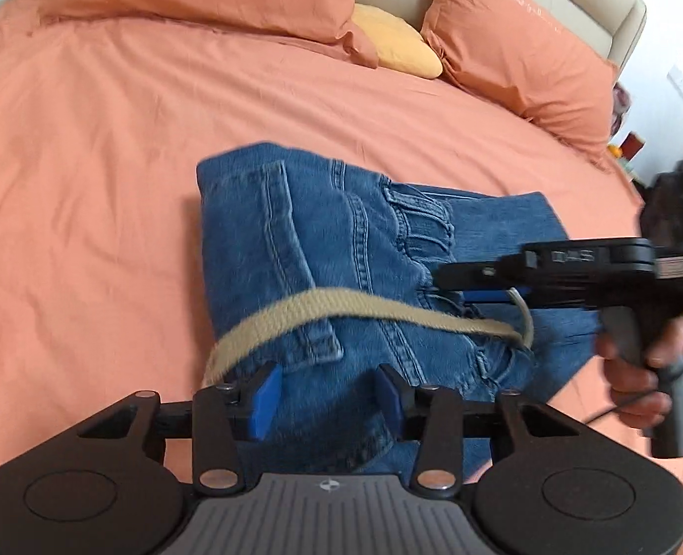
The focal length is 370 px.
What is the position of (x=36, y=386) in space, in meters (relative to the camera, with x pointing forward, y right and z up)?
(0.164, -0.190, -0.068)

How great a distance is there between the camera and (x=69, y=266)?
214 mm

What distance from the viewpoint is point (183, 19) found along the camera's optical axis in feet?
1.637

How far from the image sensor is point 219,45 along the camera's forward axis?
484 mm

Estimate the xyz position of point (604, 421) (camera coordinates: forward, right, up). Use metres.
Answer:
(0.296, 0.283, -0.151)

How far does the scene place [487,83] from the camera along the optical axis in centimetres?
69.8

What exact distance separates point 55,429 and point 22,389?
0.036 m

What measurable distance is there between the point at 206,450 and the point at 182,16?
70.8 cm

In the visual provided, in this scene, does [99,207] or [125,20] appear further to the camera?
[125,20]

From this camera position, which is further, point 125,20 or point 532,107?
point 532,107

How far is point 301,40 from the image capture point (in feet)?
1.843

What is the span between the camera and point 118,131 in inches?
12.14

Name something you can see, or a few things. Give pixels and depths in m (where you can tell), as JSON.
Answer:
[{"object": "tan webbing belt", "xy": [327, 307]}, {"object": "orange bed", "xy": [79, 199], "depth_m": 0.247}, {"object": "yellow cushion", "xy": [396, 41], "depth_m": 0.629}, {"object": "beige headboard", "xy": [590, 6]}]

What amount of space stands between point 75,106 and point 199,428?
428 mm

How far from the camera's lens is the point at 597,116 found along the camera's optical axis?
767 mm

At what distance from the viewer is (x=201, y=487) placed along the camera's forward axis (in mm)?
55

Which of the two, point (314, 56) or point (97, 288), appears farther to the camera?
point (314, 56)

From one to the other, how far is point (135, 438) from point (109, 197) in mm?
262
